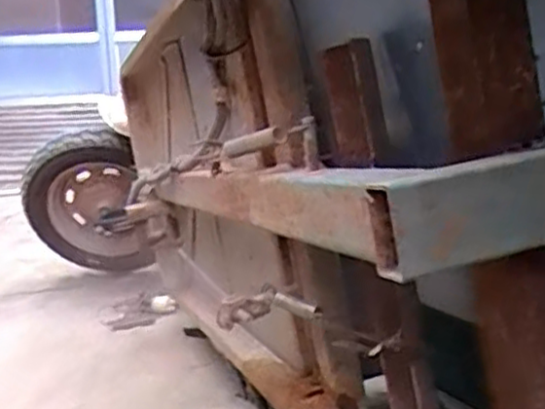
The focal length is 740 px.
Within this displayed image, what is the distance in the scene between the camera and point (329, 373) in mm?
695

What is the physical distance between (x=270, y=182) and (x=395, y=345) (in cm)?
16.8

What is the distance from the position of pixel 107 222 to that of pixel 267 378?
94.3cm

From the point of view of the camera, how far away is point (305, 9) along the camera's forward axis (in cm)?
64.1

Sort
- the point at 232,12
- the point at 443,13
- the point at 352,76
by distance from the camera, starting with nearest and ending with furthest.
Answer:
1. the point at 443,13
2. the point at 352,76
3. the point at 232,12

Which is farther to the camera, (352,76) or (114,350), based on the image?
(114,350)

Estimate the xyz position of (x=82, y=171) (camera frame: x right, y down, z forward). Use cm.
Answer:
(-43.6, -7.5, 168.6)

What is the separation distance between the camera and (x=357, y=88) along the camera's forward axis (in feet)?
1.617

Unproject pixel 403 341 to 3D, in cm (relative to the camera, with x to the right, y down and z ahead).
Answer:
(8.9, 9.3, 49.9)

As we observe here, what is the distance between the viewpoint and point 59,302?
1655 mm

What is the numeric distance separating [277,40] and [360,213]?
29.2 cm

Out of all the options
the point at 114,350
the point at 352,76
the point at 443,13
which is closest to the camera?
the point at 443,13

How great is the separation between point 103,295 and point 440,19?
4.288 ft

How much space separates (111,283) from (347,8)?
122.4cm

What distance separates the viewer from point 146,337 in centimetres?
138.5

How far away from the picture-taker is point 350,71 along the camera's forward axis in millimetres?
504

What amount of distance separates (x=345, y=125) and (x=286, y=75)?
0.523ft

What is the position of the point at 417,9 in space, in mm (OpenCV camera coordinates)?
(92, -124, 470)

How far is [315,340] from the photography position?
70.9cm

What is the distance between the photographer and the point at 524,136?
42.5cm

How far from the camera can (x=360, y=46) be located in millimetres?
495

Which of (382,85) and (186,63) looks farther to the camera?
(186,63)
